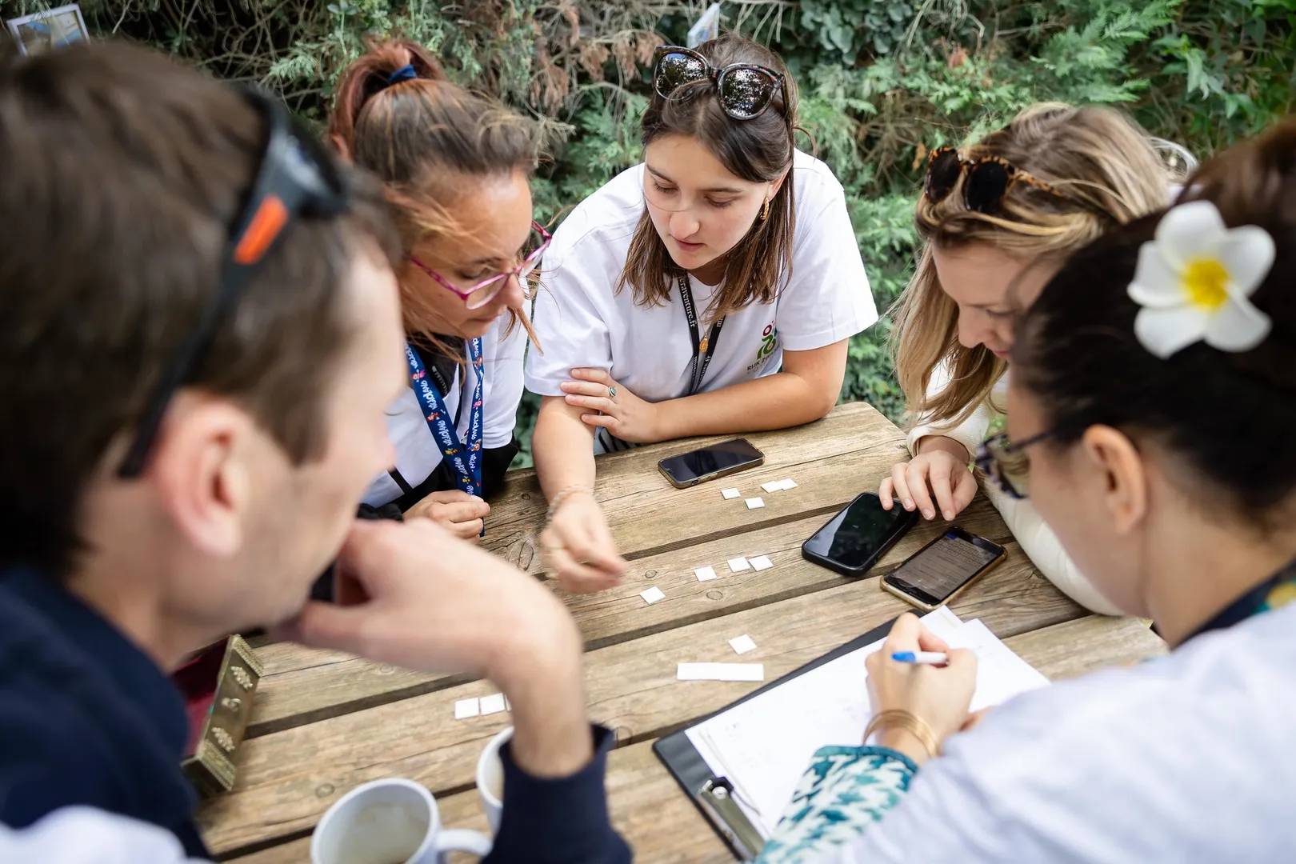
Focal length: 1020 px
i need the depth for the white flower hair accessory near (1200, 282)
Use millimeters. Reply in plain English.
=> The distance between the lens and the white flower hair accessory near (1200, 282) is 467 mm.
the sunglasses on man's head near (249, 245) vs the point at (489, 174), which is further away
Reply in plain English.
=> Of the sunglasses on man's head near (249, 245) and the point at (489, 174), the one sitting further away is the point at (489, 174).
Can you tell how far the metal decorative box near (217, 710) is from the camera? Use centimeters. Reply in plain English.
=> The camera is separated from the metal decorative box near (217, 710) by 63.5 cm.
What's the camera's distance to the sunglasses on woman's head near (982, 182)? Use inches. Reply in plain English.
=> The distance between the lens and the sunglasses on woman's head near (982, 182) is 29.8 in.
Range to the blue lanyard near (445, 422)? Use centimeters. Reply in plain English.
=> The blue lanyard near (445, 422) lies at roughly 93.7 cm from the camera.
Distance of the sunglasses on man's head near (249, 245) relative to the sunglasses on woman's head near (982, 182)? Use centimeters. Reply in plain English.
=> The real-world distance between the sunglasses on woman's head near (982, 182) and the sunglasses on man's head near (249, 245) is approximately 55.3 cm.
